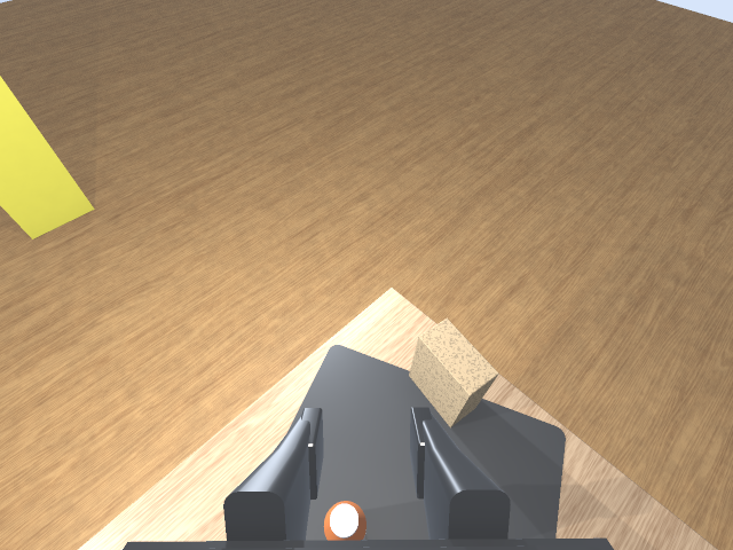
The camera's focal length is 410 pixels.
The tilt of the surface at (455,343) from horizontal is 0 deg.
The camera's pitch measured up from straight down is 37 deg.
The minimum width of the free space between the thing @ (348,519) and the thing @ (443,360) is 7 inches.
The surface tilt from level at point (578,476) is 0 deg.
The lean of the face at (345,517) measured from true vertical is 90 deg.
